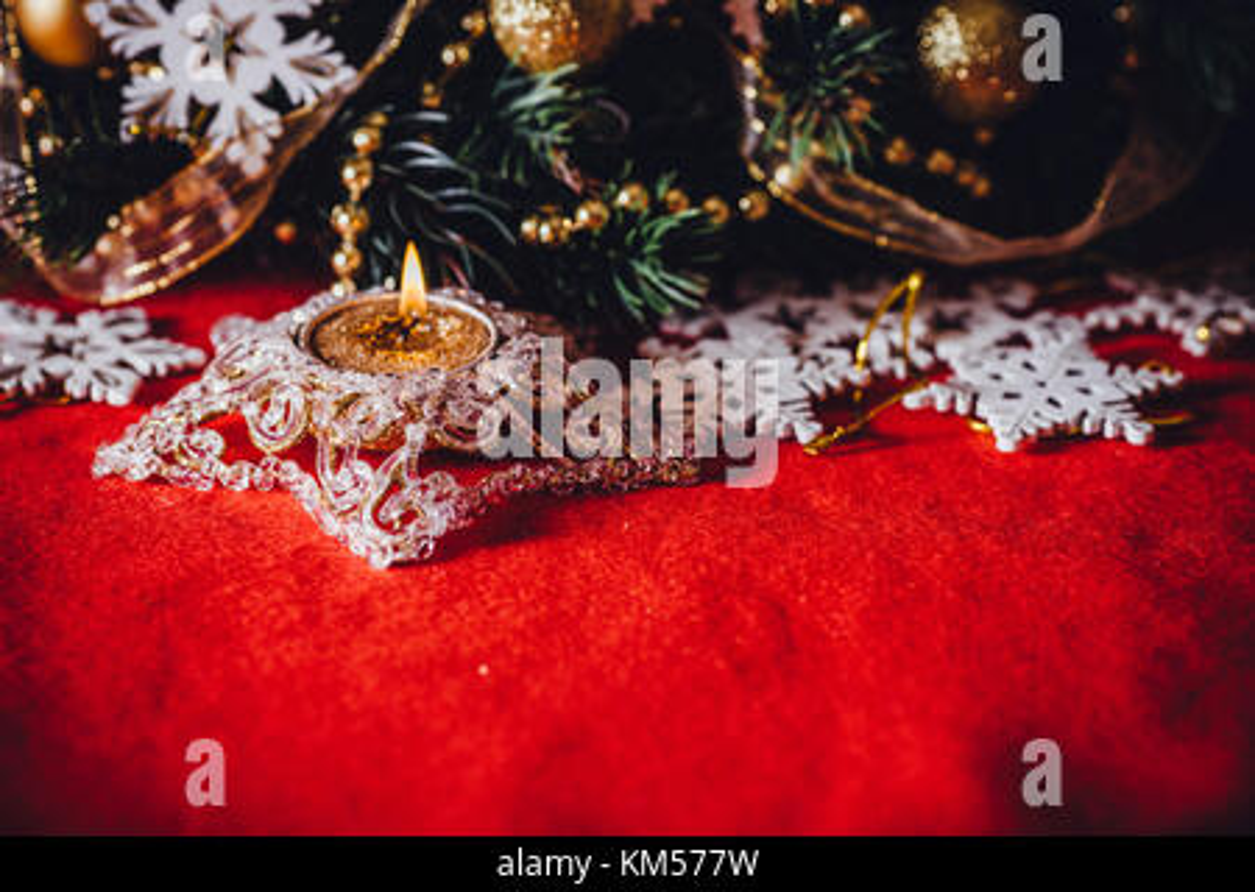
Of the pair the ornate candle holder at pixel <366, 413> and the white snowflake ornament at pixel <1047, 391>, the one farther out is the white snowflake ornament.
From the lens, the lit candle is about 302 millimetres away.
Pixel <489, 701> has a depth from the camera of 250 millimetres.
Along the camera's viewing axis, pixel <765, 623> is 265 millimetres out.
